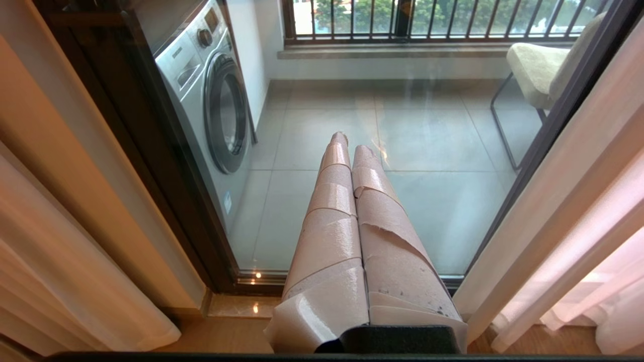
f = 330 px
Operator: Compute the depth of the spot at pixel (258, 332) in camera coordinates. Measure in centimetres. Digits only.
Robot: 112.1
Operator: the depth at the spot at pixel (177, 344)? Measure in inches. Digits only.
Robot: 43.8
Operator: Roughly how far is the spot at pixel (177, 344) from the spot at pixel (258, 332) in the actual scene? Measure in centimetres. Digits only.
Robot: 28.2
